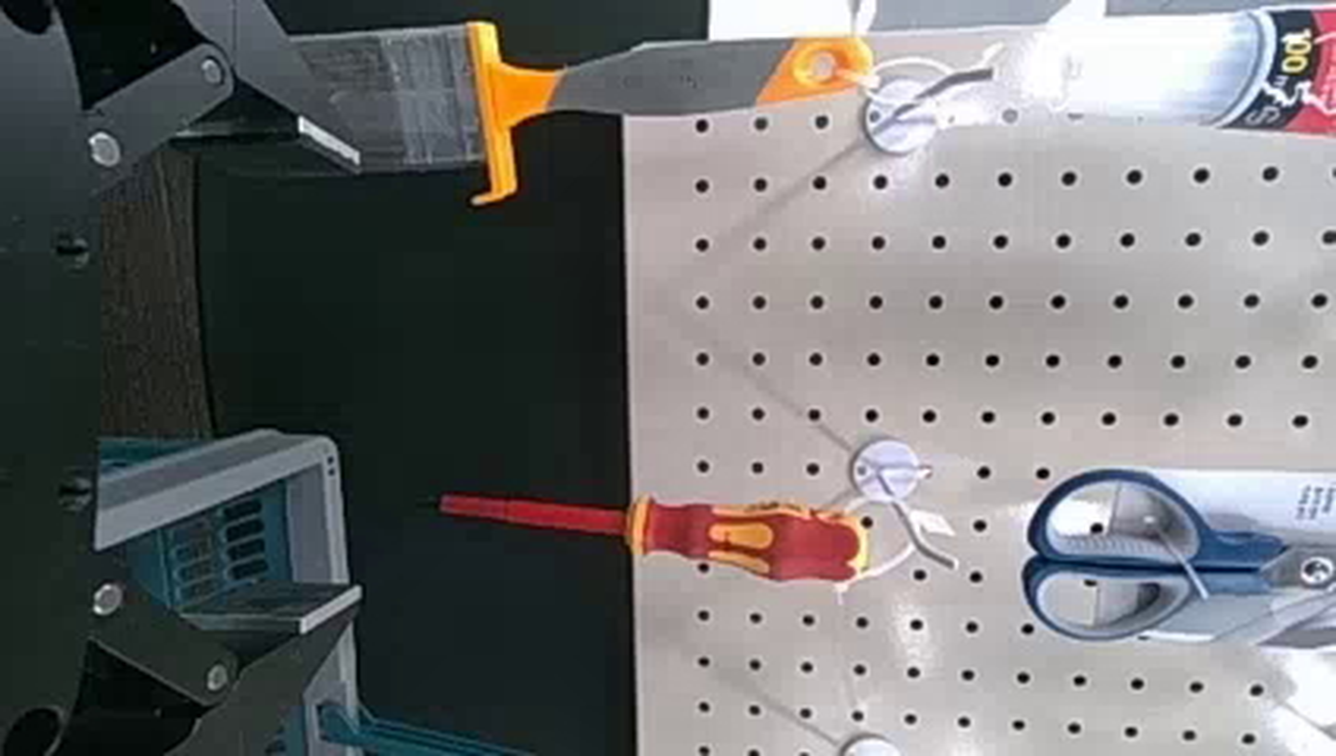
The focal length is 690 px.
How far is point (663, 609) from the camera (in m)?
0.385
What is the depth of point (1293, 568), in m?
0.255
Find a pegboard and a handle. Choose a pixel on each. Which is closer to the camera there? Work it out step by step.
Pegboard: at (1031, 297), depth ≈ 33.3 cm
Handle: at (792, 543), depth ≈ 27.8 cm
Depths: 27.8 < 33.3
Closer: handle
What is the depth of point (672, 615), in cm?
38.5
